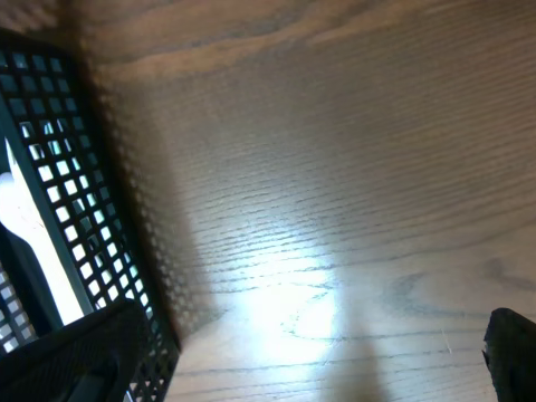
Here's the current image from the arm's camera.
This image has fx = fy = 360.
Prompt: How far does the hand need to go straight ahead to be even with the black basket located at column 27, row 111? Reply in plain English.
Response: The forward offset of the black basket located at column 27, row 111 from the gripper's fingertips along the tool axis is 11.9cm.

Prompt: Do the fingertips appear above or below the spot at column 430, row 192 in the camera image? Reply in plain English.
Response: In the camera image, the fingertips are below the spot at column 430, row 192.

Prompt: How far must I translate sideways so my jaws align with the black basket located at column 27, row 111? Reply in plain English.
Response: The arm's lateral step to align the jaws with the black basket located at column 27, row 111 is 15.2cm to the left.

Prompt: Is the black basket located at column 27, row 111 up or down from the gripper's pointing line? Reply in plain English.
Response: In the end effector's frame, the vertical direction toward the black basket located at column 27, row 111 is up.

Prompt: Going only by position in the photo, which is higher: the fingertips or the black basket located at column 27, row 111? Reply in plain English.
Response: In the photo, the black basket located at column 27, row 111 appears higher than the fingertips.

